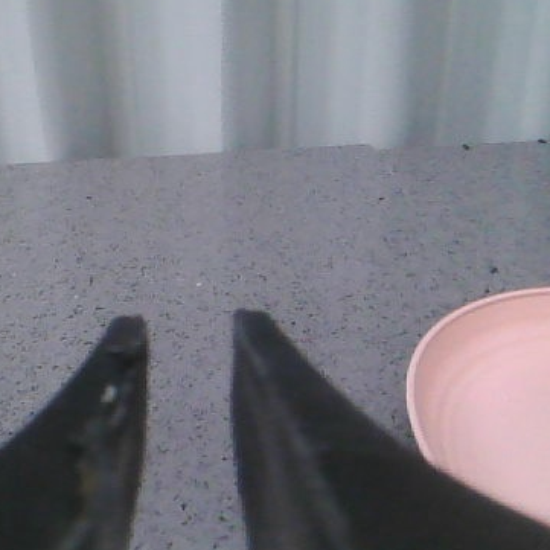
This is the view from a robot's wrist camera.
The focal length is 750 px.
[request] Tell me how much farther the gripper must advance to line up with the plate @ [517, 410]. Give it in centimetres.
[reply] 18.8
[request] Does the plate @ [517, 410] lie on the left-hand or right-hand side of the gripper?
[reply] right
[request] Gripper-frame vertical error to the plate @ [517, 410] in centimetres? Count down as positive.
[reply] 14.3
